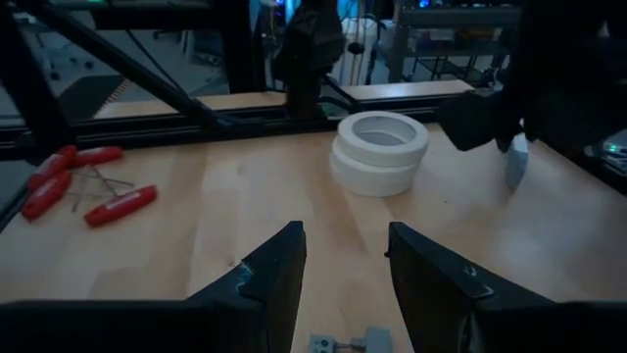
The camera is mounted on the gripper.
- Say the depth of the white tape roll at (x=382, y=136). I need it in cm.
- 43.6 centimetres.
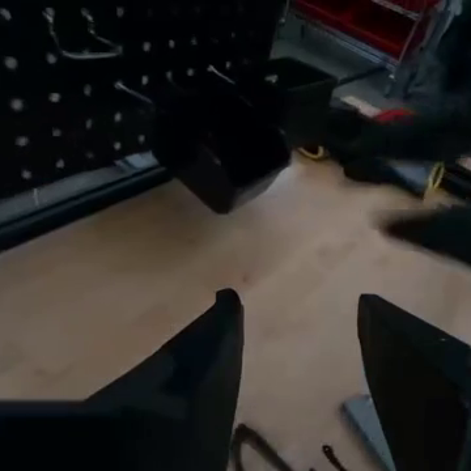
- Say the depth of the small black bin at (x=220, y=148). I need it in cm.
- 37.1 centimetres.
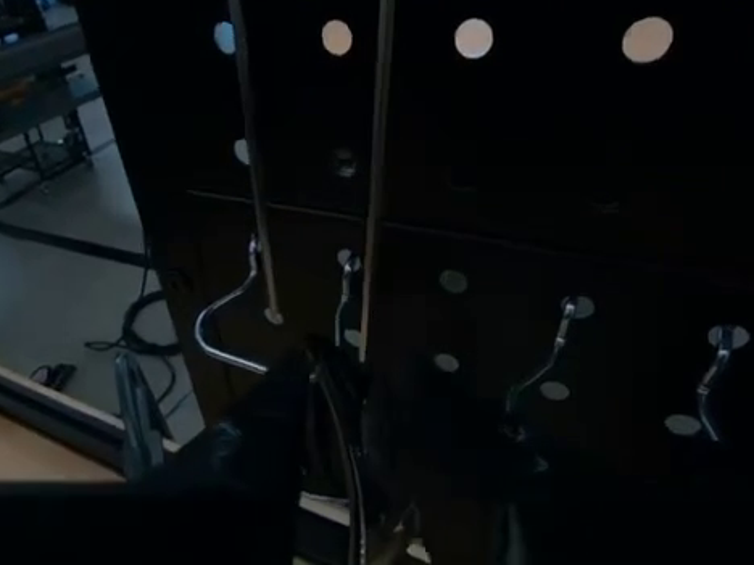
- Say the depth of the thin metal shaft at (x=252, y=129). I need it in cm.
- 14.5 centimetres.
